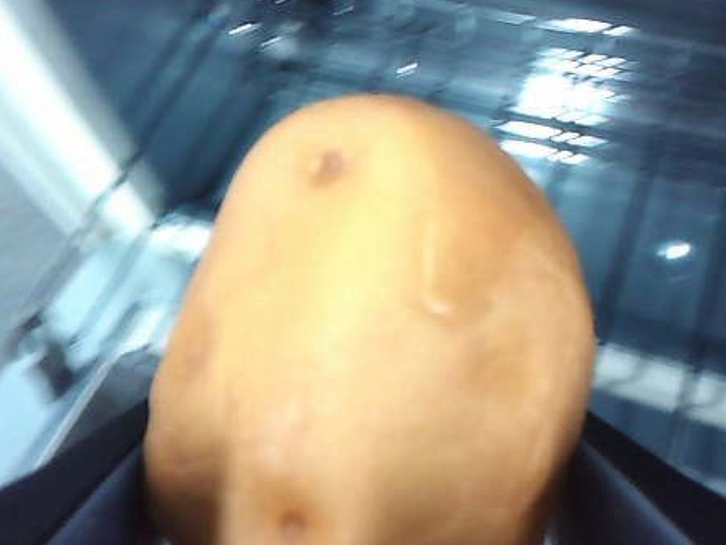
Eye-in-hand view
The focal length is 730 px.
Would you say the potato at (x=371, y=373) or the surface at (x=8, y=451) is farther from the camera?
The surface at (x=8, y=451)
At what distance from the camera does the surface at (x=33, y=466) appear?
27.2 cm
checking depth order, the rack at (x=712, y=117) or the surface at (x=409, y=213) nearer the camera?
The surface at (x=409, y=213)
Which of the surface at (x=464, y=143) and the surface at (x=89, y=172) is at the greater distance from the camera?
The surface at (x=89, y=172)
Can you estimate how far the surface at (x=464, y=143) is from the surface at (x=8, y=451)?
24.9 cm
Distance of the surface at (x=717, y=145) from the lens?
26.5 cm
